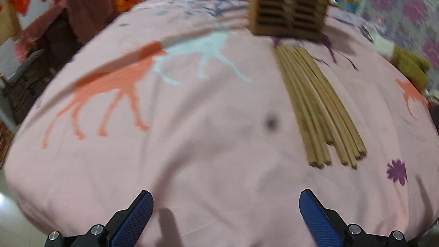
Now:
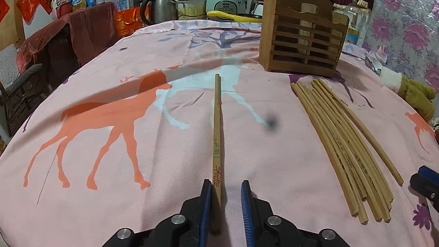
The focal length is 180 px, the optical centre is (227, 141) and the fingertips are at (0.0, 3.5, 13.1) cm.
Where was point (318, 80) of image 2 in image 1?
[302, 43]
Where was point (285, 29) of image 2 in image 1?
out of view
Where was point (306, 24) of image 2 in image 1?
out of view
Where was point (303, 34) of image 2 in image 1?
[287, 2]
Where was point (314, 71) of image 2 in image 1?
[299, 35]
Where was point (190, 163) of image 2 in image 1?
[181, 110]
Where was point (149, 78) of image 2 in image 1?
[147, 48]
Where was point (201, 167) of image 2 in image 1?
[190, 113]
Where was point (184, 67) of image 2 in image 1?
[177, 36]
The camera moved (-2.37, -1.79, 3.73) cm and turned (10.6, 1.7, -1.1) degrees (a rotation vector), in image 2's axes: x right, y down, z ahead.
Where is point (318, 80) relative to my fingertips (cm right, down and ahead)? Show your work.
Same point in image 1: (302, 43)
Lens distortion: noticeable, but triangulation still works here
Without the rotation = (302, 43) rotated by (-10.6, -1.7, 1.1) degrees = (292, 85)
Shift in x = 292 − 318 = -26 px
Pixels from centre = 292 − 227 = 65 px
Depth = (focal length × move right − pixels from centre × move ahead) / shift = (180 × (-2.37) − 65 × 3.73) / (-26) = (-426.6 − 242.45) / (-26) = -669.05 / (-26) = 25.7 cm
Right of the camera ≈ 15.2 cm
Down from the camera ≈ -10.0 cm
From the fingertips = (right, down, depth) − fingertips = (15.2, -10.0, 25.7) − (0.0, 3.5, 13.1) = (15.2, -13.5, 12.6) cm
Is that point where the fingertips would close? no
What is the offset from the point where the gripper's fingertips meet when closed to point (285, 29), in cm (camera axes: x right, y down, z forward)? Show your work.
Same point in image 1: out of view, so can't triangulate
Depth by eye ≈ 22.8 cm
Right of the camera ≈ 9.0 cm
Down from the camera ≈ -17.2 cm
From the fingertips = (right, down, depth) − fingertips = (9.0, -17.2, 22.8) − (0.0, 3.5, 13.1) = (9.0, -20.7, 9.7) cm
Is that point where the fingertips would close? no
